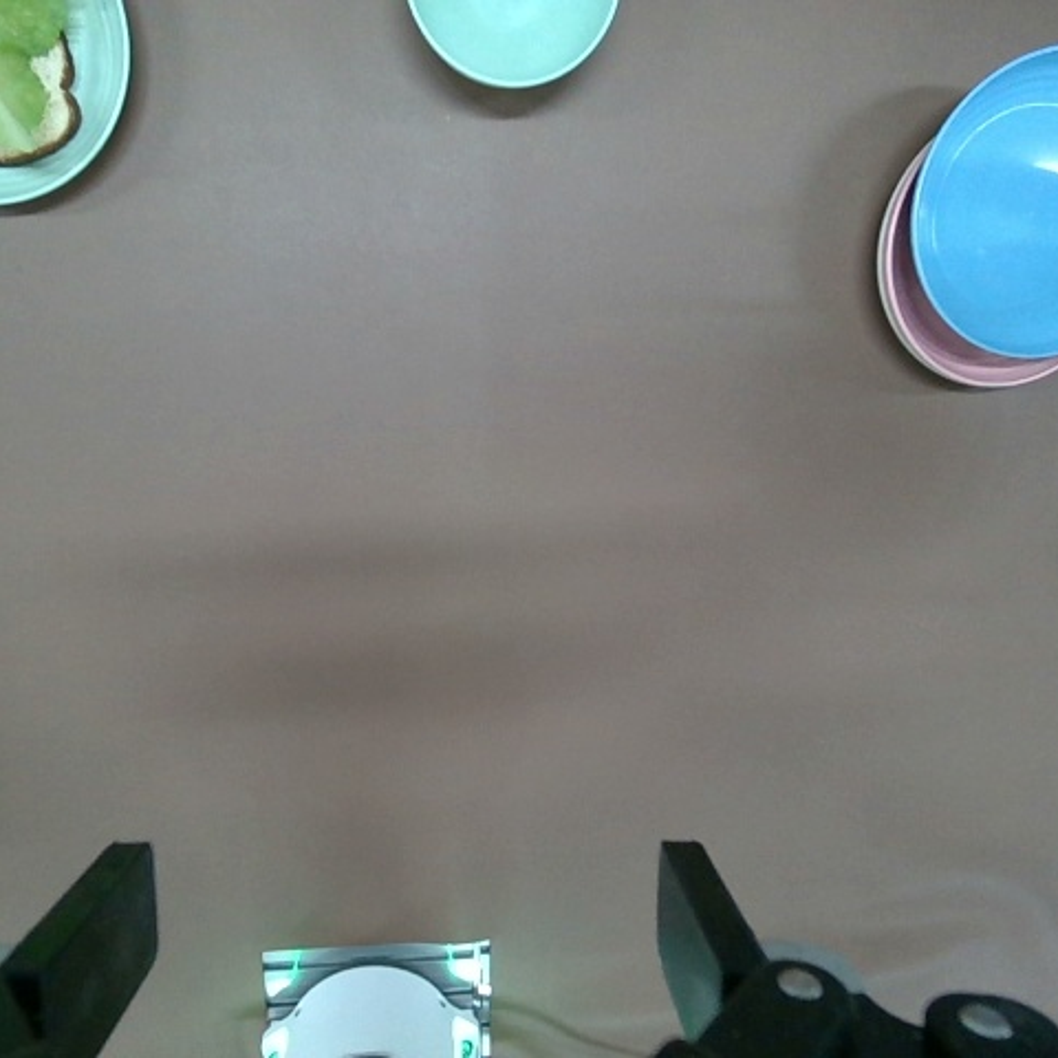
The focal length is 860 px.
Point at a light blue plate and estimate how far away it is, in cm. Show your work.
Pixel: (1037, 214)
Edge pixels: (1037, 54), (1037, 355)
Span in pixels = 355 − 54 = 301 px
True span ≈ 20.0 cm
Depth = focal length × true span ÷ span in pixels = 860 × 20.0 ÷ 301 = 57.1 cm
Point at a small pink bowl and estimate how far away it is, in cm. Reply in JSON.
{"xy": [913, 318], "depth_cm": 62.3}
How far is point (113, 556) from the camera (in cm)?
63.2
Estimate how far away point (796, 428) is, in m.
0.650
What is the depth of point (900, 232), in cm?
60.6
